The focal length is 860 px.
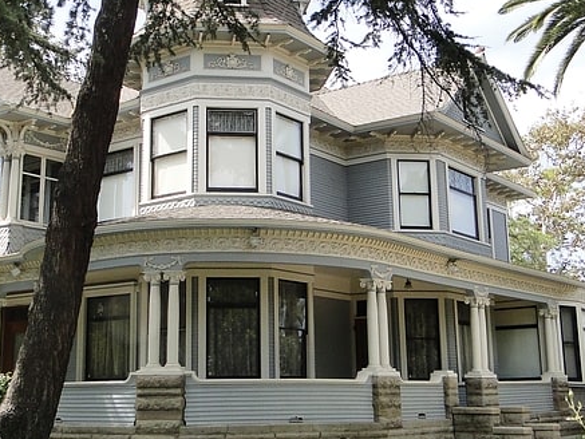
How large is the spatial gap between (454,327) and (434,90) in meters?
6.03

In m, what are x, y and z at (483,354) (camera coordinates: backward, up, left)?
(-20.47, -3.08, -4.38)

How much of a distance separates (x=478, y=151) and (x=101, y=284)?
10.0 meters

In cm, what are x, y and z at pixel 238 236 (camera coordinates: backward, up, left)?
(-1583, -30, 99)

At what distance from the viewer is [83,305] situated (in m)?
18.6

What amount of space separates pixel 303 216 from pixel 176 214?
8.43ft

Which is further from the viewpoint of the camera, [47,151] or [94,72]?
[47,151]

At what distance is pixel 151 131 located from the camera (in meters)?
18.2

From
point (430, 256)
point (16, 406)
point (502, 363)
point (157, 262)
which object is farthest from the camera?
point (502, 363)

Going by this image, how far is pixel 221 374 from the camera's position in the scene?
55.4 ft

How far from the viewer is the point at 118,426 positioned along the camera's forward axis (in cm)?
1566

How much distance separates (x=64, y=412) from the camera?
16.6 metres

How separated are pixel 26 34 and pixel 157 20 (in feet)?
16.6

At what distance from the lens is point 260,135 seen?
17.6 meters

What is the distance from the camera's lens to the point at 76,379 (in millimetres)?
18662

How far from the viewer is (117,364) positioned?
59.4 ft

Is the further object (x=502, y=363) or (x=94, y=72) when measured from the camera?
(x=502, y=363)

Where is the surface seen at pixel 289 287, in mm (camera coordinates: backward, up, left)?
(-18031, -1397, 69)

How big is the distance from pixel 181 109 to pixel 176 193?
1.77 metres

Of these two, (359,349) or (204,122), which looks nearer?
(204,122)

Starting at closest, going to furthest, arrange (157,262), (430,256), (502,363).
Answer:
(157,262)
(430,256)
(502,363)

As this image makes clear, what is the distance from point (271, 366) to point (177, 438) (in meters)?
2.73

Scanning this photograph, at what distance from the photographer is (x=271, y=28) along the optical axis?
1749 cm
